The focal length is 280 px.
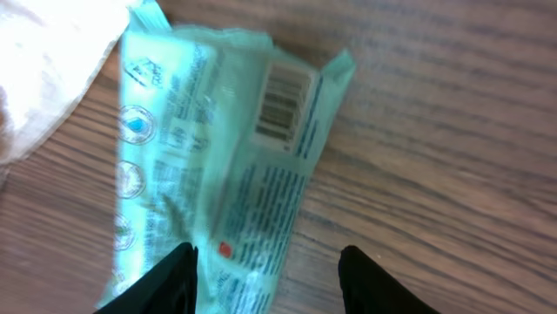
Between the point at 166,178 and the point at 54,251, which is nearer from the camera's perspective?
the point at 166,178

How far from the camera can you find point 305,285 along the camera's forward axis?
135 millimetres

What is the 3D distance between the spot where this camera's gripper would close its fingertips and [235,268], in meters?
0.027

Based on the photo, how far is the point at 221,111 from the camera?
0.105 m

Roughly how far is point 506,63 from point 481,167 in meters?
0.041

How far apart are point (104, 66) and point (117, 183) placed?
52mm

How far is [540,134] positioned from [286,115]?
10.2cm

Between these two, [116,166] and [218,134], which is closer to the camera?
[218,134]

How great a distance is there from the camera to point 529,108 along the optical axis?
0.109m

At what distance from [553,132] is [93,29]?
0.187 meters

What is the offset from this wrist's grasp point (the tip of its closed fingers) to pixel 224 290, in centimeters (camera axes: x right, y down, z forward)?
(-2.1, 2.1, 2.1)

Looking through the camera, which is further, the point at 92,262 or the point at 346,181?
the point at 92,262

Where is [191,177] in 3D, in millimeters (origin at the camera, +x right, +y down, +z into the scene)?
(-33, 8, 110)

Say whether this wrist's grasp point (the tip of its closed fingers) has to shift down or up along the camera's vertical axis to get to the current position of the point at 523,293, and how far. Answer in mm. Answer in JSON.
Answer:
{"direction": "down", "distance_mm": 27}

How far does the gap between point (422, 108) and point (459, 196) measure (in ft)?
0.137

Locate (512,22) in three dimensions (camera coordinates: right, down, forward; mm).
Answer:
(87, -49, 103)

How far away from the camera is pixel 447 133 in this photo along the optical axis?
0.114m

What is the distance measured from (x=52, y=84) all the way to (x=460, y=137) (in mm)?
169

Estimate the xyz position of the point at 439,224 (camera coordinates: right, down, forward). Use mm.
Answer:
(71, 30, 123)

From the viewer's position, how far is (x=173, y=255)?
0.082m

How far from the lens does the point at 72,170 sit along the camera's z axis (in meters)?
0.132

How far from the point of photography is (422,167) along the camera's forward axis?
118 mm

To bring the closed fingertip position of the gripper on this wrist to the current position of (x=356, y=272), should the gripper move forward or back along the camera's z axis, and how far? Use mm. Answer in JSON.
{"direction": "back", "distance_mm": 18}

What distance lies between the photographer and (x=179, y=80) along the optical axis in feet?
0.342

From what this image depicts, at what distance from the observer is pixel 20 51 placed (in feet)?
0.360
